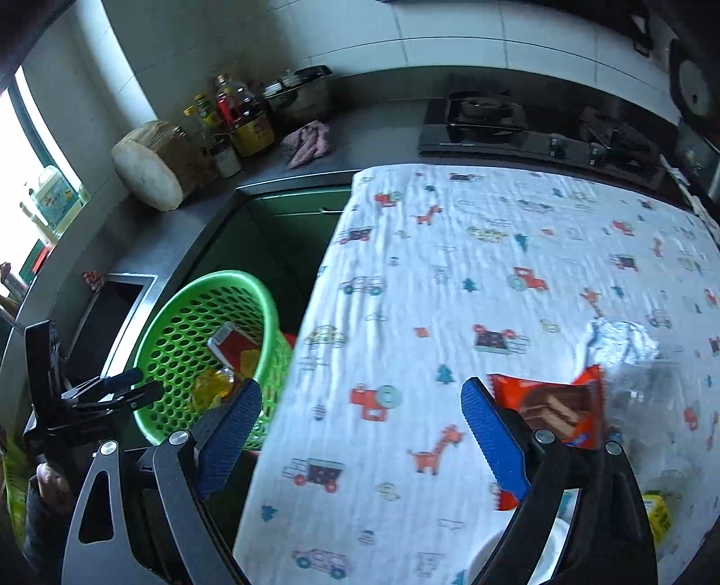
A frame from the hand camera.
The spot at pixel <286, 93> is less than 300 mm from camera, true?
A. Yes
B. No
B.
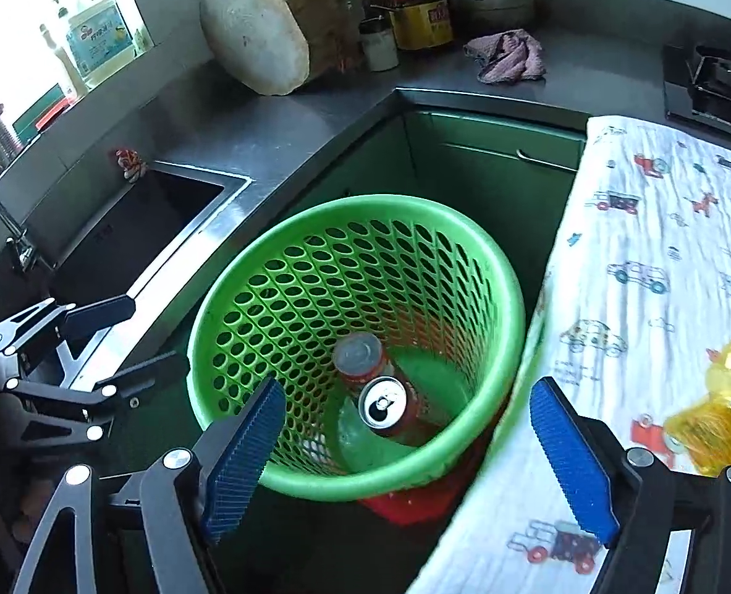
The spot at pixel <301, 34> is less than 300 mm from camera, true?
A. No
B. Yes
A.
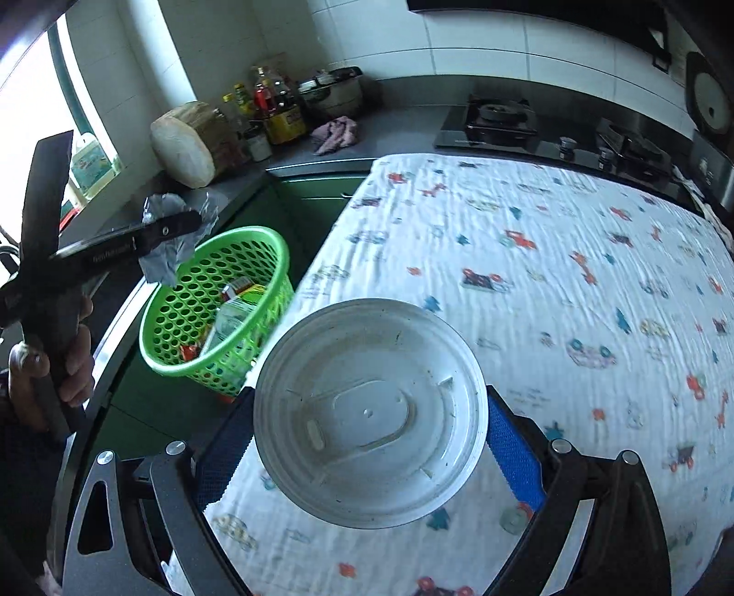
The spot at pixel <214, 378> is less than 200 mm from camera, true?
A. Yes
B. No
B.
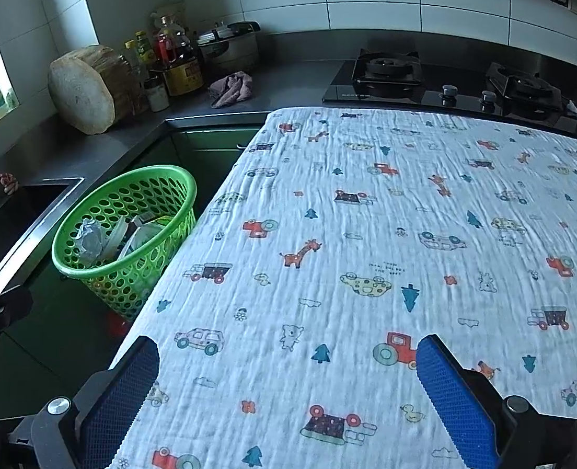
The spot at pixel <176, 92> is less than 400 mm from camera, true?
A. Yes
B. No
B.
